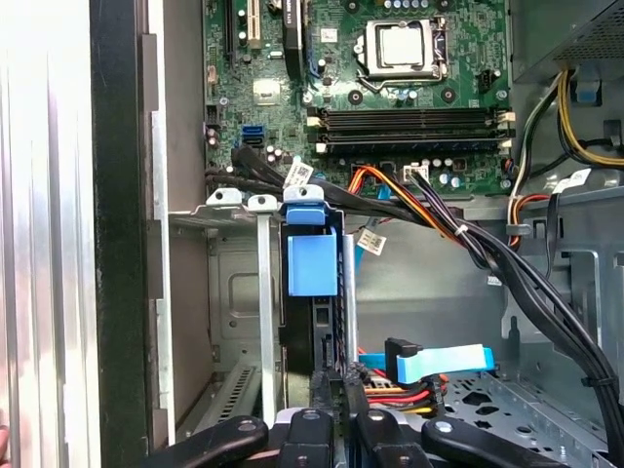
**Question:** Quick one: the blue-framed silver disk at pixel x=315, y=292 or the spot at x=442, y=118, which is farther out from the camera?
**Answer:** the spot at x=442, y=118

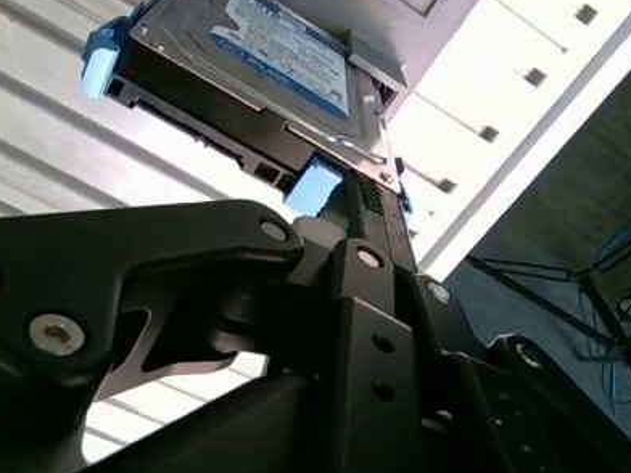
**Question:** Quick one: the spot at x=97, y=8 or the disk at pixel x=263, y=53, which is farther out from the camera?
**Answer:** the spot at x=97, y=8

